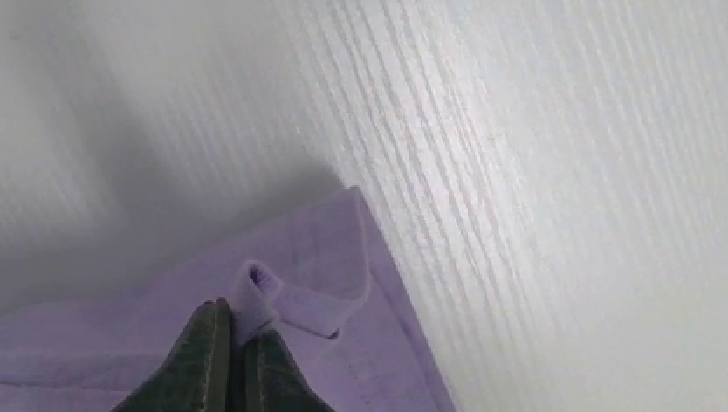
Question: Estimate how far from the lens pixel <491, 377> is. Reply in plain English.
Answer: It's roughly 25.8 centimeters from the lens.

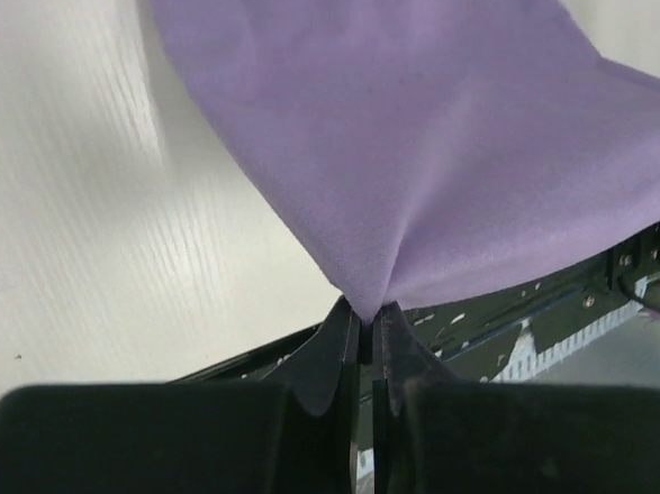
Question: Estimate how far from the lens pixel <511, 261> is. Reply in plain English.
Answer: It's roughly 15.1 centimeters from the lens.

